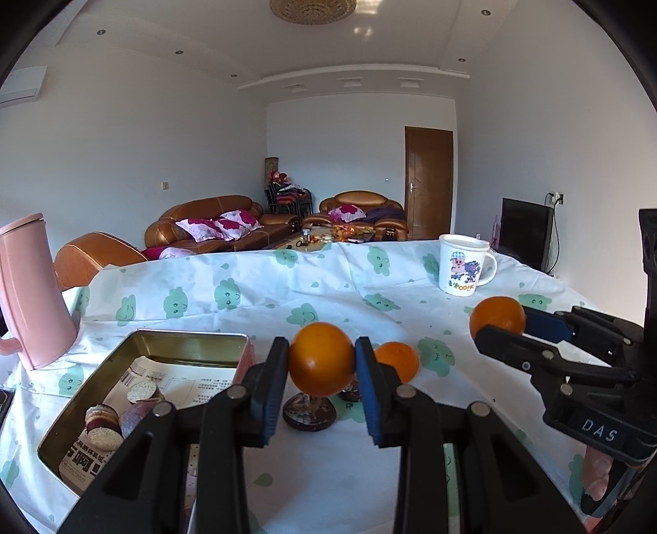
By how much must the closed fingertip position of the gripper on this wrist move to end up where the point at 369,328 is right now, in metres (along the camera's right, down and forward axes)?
(0.062, 0.026, 0.183)

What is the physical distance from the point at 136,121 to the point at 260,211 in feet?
7.66

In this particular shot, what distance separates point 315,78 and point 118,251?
3.76m

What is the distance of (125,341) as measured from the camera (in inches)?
8.00

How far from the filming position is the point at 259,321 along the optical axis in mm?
338

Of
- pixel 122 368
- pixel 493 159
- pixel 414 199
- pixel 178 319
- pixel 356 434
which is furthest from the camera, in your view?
pixel 414 199

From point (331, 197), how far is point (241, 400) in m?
4.21

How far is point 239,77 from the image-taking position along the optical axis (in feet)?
9.09

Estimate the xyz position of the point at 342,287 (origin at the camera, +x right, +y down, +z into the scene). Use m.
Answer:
(0.036, 0.011, 0.431)

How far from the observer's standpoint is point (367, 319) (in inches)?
12.93

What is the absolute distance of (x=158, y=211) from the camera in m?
2.31

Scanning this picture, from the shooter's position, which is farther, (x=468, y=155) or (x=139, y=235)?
(x=468, y=155)

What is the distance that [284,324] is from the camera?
13.08 inches

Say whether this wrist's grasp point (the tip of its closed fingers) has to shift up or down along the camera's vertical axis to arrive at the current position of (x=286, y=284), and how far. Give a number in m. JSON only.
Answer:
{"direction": "up", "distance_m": 0.028}

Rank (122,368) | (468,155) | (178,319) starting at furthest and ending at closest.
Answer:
(468,155) → (178,319) → (122,368)

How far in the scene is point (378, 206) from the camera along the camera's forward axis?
3.79 m

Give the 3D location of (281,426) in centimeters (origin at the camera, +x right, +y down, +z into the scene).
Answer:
(-3.3, 11.9, 17.9)

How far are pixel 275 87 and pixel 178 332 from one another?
14.889ft

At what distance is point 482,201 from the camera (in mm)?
2822

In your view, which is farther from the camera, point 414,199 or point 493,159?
point 414,199

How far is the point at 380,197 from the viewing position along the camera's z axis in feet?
12.50

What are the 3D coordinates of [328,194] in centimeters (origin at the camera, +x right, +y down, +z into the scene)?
(12.5, -154.8, 430.9)

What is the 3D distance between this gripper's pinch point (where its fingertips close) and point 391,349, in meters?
0.12

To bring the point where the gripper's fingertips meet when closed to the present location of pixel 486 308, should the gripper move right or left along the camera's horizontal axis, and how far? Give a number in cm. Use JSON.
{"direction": "right", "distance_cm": 10.0}

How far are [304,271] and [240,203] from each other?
332.1cm

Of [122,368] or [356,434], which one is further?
[122,368]

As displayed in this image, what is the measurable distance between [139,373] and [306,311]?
24.3 centimetres
